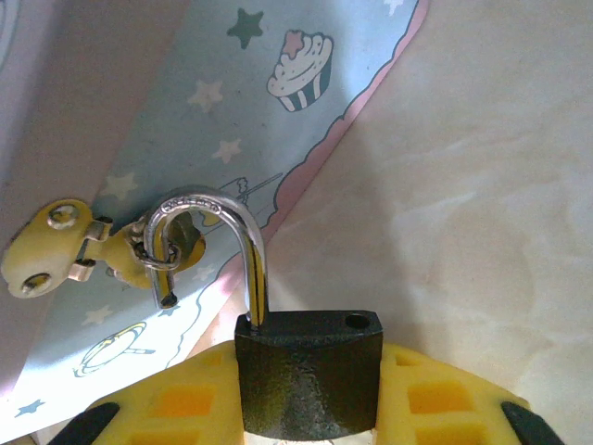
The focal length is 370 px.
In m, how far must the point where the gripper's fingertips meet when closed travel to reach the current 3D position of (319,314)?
0.02

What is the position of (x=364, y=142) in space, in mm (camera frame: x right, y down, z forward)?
(19, -23, 100)

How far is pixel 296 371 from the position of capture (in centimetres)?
7.6

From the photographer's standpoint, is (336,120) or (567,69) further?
(336,120)

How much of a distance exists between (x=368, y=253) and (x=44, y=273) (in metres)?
0.07

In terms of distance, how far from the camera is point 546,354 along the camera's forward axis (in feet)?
0.25

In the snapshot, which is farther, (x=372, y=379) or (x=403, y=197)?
(x=403, y=197)

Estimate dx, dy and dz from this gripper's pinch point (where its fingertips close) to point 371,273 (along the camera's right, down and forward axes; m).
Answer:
(0.019, -0.023, 0.004)

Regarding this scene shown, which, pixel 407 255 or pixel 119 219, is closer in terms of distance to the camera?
pixel 119 219

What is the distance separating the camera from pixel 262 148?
8.5 cm

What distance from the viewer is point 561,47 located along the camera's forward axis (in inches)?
2.95

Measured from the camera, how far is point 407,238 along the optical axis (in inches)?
3.63

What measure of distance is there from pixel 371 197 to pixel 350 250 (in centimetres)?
1.6

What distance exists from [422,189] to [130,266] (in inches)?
2.77

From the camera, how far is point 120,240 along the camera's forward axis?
7.3cm

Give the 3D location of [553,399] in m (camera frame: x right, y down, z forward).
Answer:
(0.053, 0.035, 0.074)

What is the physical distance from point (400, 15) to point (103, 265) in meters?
0.09

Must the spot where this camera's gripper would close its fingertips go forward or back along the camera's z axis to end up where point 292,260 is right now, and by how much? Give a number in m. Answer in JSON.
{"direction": "forward", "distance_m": 0.019}

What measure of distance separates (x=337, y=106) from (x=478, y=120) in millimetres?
33

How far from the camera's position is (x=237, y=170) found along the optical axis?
85 mm

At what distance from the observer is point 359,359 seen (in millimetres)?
77

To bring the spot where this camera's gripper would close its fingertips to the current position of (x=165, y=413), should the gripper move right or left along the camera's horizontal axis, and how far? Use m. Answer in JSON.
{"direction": "left", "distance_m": 0.024}

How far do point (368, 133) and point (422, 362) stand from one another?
0.194 ft

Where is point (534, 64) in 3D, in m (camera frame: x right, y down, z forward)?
(0.051, -0.035, 0.077)

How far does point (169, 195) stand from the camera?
2.79 inches
